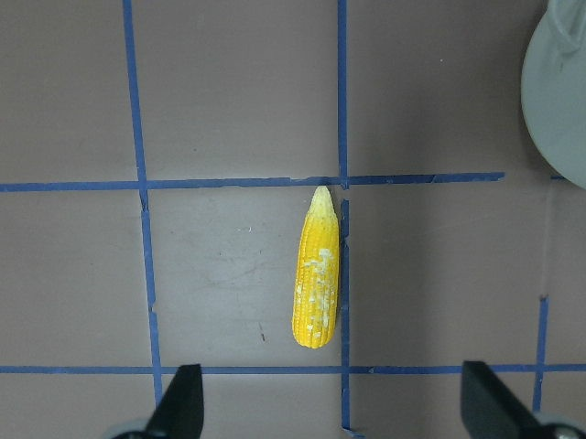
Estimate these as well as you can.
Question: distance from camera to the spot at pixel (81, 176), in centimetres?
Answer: 51.2cm

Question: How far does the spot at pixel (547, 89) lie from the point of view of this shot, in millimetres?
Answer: 438mm

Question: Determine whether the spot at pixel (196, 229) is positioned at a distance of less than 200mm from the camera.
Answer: no

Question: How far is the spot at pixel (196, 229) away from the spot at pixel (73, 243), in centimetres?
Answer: 15.6cm

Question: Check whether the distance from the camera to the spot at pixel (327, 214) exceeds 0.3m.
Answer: yes

